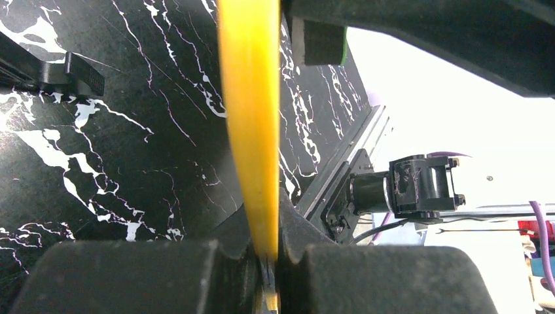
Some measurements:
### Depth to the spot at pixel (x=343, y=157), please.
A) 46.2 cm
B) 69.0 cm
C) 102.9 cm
A)

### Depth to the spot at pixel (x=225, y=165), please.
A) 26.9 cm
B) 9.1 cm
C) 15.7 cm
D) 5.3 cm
A)

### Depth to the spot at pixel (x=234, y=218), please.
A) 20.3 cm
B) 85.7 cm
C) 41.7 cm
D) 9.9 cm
D)

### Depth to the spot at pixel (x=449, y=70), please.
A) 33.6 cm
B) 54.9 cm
B)

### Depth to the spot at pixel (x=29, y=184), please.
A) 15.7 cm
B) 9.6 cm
A)

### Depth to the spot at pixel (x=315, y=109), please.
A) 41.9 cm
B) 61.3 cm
A)

